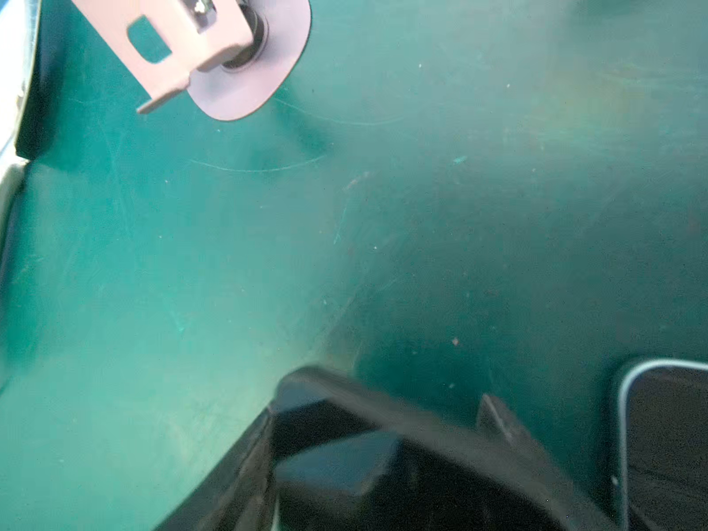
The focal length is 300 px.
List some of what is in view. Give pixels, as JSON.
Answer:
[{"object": "dark phone", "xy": [364, 469]}]

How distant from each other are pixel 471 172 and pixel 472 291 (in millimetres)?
41

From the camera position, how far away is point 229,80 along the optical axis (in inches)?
6.45

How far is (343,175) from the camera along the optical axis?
12.8 cm

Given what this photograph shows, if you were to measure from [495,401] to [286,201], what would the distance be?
0.111 meters

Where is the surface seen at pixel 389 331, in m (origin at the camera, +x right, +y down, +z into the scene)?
(0.014, 0.022, 0.113)

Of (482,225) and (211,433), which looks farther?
(211,433)

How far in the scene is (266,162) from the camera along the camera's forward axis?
0.147 m

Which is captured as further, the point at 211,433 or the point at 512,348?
the point at 211,433

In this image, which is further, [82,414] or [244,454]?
[82,414]

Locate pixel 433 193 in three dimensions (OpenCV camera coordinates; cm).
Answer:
(3.1, -2.6, 11.1)

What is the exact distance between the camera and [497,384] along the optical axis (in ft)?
0.315

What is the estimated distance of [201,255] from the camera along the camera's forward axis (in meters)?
0.157

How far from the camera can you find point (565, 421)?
0.288 feet

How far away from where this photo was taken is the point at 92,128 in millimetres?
214

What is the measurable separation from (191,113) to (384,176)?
12.8 centimetres

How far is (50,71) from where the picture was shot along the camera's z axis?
0.251 meters

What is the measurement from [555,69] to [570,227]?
0.055 meters
